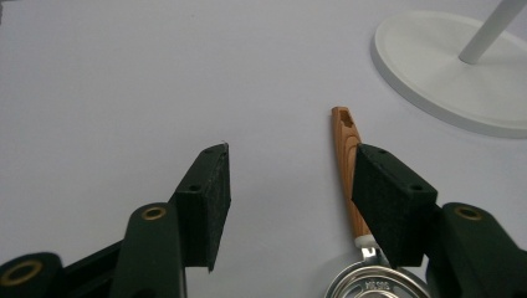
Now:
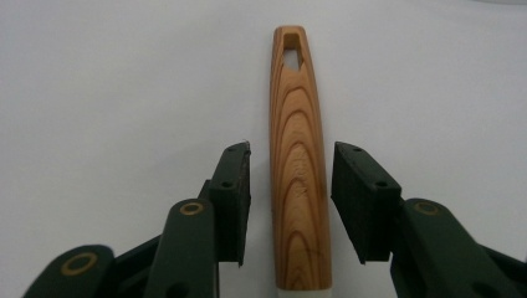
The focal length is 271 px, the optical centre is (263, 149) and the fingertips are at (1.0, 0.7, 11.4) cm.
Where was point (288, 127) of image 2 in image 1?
[349, 159]
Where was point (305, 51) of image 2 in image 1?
[352, 120]
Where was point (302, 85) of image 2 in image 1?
[354, 134]
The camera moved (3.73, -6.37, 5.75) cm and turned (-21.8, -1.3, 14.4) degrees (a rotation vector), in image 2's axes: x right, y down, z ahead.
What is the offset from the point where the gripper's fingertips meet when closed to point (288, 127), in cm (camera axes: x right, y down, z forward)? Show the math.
Same point in image 1: (349, 159)
Lens distortion: small
Corrected for the turn = (349, 159) rotated by (21.8, 1.3, -14.4) degrees = (349, 27)
Shift in y = 27 - 127 = -100 px
Pixels from centre = 27 - 149 = -122 px
Depth = (focal length * move down - pixels from centre * move ahead) / shift = (271 * (-6.37) - (-122) * 5.75) / (-100) = (-1726.27 - (-701.5)) / (-100) = -1024.77 / (-100) = 10.2 cm
Right of the camera = (x - centre x) * depth / focal length = (288 - 263) * 10.2 / 271 = 0.9 cm
Down from the camera = (y - centre y) * depth / focal length = (127 - 149) * 10.2 / 271 = -0.8 cm
Offset = (right, down, depth) - fingertips = (0.9, -0.8, 10.2) - (1.0, 0.7, 11.4) = (-0.1, -1.5, -1.2) cm
Between the fingers? no
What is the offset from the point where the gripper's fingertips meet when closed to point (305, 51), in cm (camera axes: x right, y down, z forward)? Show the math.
Same point in image 1: (352, 120)
Lens distortion: small
Corrected for the turn = (352, 120) rotated by (21.8, 1.3, -14.4) degrees = (346, -21)
Shift in y = -21 - 51 = -72 px
Pixels from centre = -21 - 149 = -170 px
Depth = (focal length * move down - pixels from centre * move ahead) / shift = (271 * (-6.37) - (-170) * 5.75) / (-72) = (-1726.27 - (-977.5)) / (-72) = -748.77 / (-72) = 10.4 cm
Right of the camera = (x - centre x) * depth / focal length = (305 - 263) * 10.4 / 271 = 1.6 cm
Down from the camera = (y - centre y) * depth / focal length = (51 - 149) * 10.4 / 271 = -3.8 cm
Offset = (right, down, depth) - fingertips = (1.6, -3.8, 10.4) - (1.0, 0.7, 11.4) = (0.6, -4.5, -1.0) cm
Between the fingers? no
